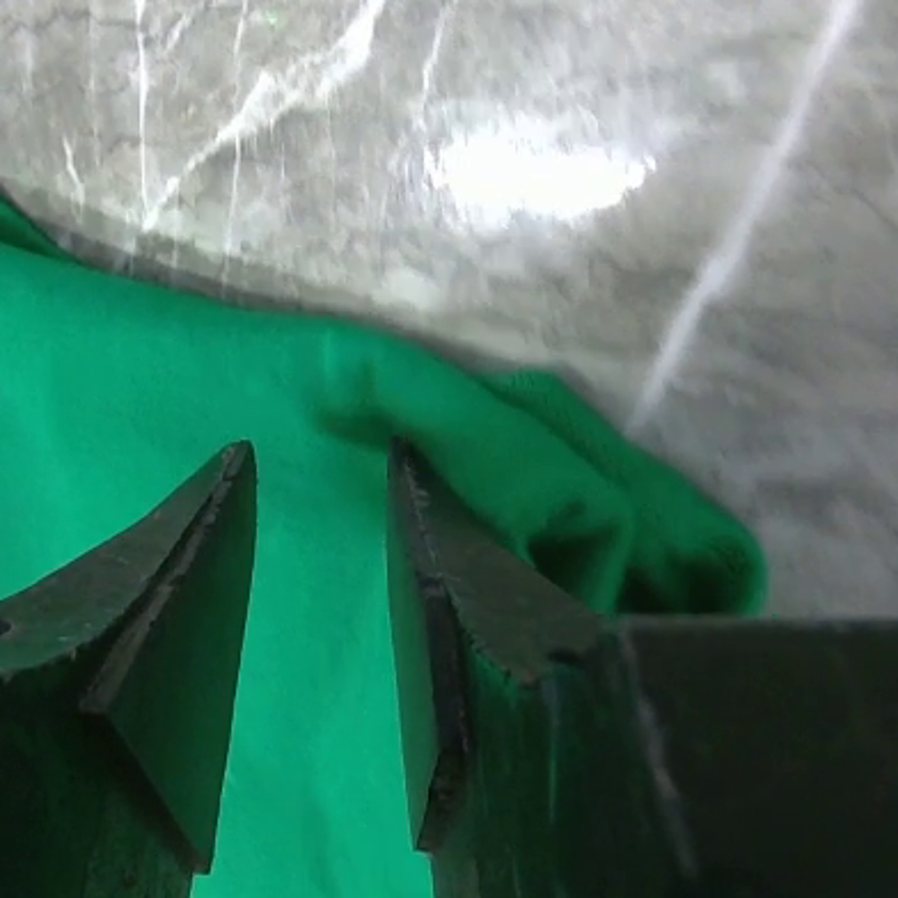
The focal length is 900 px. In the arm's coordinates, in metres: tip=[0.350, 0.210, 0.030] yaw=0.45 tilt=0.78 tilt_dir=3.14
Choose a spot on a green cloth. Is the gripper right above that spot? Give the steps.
Green cloth: pixel (65, 386)
Going straight down, the gripper lands at: (358, 437)
Error right in the image: about -0.074 m
Error up in the image: about -0.015 m, after correcting for the viewing angle (in raw pixels, the point is above the landing spot)
Image right, in the arm's axes = (cos(yaw), sin(yaw)) = (cos(0.45), sin(0.45)) = (0.900, 0.435)
Image up, in the arm's axes = (-sin(yaw), cos(yaw)) = (-0.435, 0.900)
Move = error right * image right + error up * image up = -0.074 * (0.900, 0.435) + (-0.015) * (-0.435, 0.900) = (-0.060, -0.046) m
Goal = tip + move = (0.350, 0.210) + (-0.060, -0.046) = (0.290, 0.164) m
Distance to move = sqrt((-0.060)^2 + (-0.046)^2) = 0.076 m
Lined up (within 0.02 m)? 0.076 >= 0.02, so no
